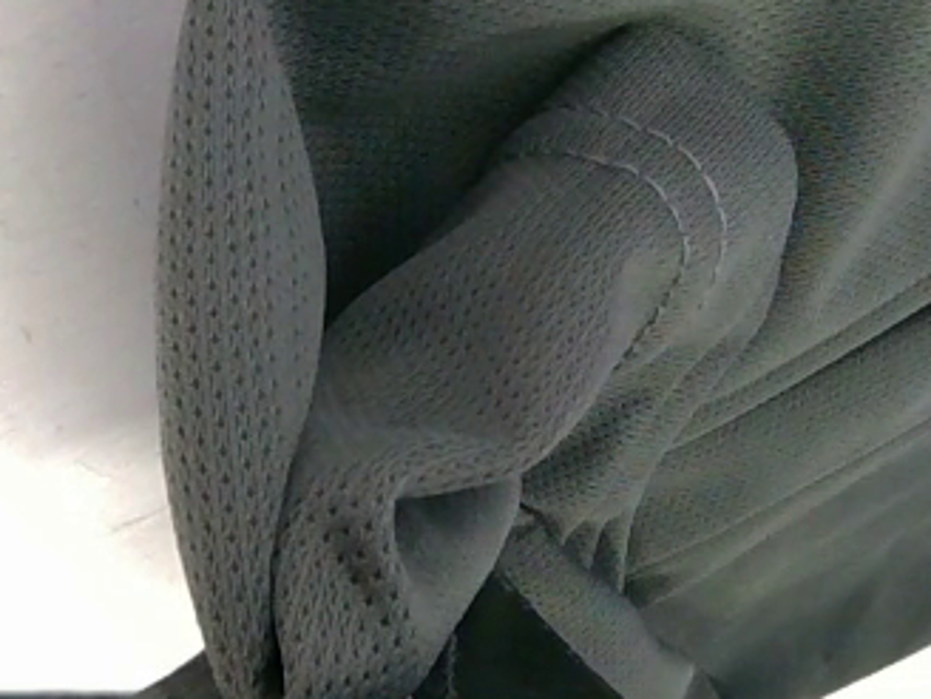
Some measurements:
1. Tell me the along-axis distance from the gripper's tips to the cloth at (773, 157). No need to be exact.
1 cm.
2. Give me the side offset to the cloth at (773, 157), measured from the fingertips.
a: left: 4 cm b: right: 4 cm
b
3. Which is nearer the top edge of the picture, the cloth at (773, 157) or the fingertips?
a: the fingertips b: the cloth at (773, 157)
b
